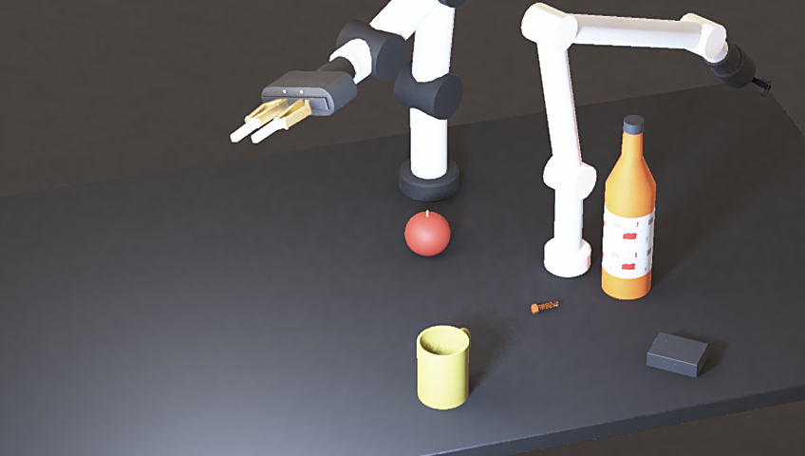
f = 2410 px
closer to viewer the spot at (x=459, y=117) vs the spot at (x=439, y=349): the spot at (x=439, y=349)
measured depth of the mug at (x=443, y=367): 3.5 meters
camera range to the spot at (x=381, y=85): 5.5 meters
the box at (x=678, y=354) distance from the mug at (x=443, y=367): 0.4 meters
